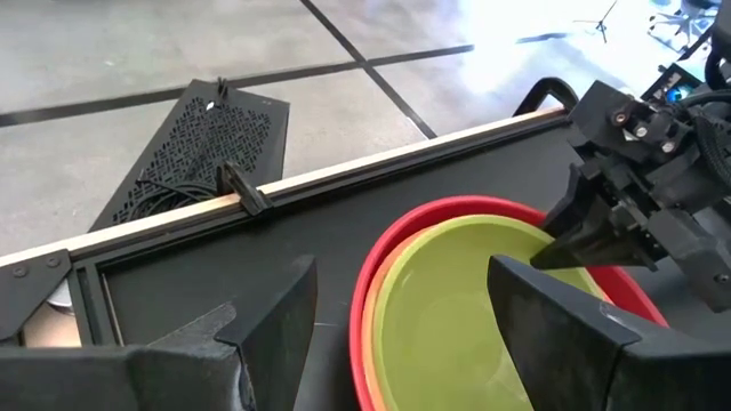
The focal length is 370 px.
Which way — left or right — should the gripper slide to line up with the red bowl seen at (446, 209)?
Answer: right
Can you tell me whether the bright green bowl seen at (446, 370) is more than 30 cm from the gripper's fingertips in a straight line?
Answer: No
